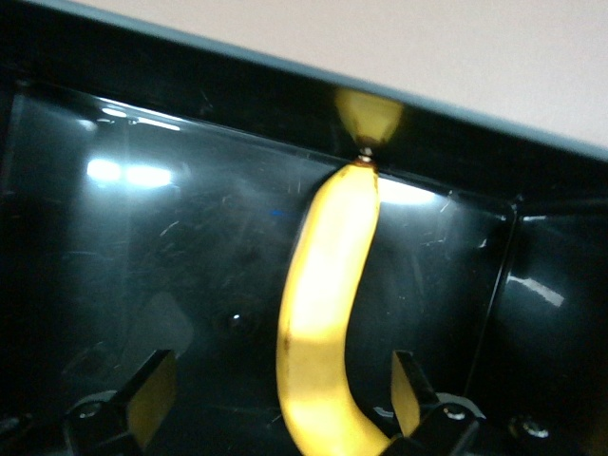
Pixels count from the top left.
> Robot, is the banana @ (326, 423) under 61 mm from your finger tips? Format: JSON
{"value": true}
